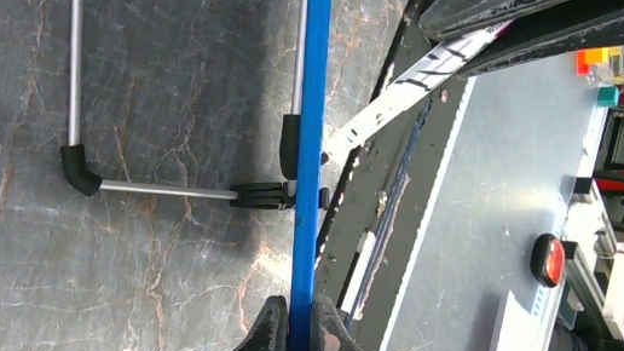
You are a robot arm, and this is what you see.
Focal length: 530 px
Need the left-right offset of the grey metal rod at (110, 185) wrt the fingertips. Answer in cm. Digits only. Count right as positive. -9.5
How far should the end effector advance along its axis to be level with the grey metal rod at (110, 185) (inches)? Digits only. 4.3
